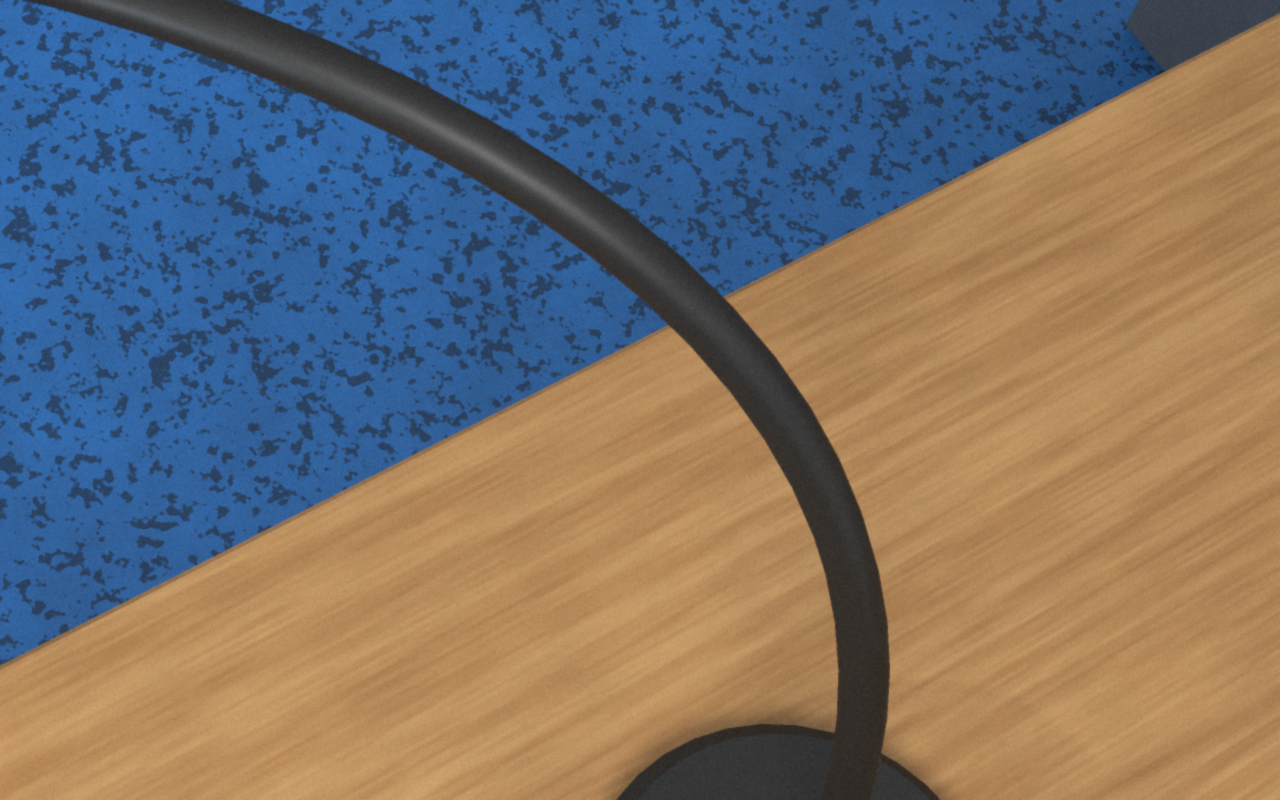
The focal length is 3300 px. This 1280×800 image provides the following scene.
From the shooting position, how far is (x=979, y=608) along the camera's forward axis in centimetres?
92.6

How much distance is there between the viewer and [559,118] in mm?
1791

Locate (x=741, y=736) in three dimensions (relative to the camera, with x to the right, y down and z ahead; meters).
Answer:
(0.027, 0.089, 0.872)

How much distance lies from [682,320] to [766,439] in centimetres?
3.7

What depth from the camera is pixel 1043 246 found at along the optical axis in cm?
99.4

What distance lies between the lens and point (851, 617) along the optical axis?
0.713 meters

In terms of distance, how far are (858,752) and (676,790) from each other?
0.364 feet

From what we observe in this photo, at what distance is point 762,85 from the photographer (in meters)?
1.829

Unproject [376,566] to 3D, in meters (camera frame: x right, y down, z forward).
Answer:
(-0.072, 0.045, 0.897)

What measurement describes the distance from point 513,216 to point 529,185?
3.672 ft

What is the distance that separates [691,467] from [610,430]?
0.025m

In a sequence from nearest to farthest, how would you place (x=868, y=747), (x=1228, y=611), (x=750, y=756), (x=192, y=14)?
(x=192, y=14) < (x=868, y=747) < (x=750, y=756) < (x=1228, y=611)

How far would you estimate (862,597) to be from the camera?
2.322 ft

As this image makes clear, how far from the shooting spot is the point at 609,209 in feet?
2.104

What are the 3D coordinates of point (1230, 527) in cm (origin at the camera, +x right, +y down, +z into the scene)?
(17.1, 3.7, 95.6)

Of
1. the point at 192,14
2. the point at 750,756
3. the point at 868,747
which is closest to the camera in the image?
the point at 192,14

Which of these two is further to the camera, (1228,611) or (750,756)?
(1228,611)

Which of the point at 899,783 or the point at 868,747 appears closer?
the point at 868,747

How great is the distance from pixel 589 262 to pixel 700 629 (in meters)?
0.853

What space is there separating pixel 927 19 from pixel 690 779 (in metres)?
1.071

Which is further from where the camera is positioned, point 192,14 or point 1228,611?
point 1228,611

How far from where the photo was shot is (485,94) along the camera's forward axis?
1.790 meters

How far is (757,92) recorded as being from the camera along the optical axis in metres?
1.826
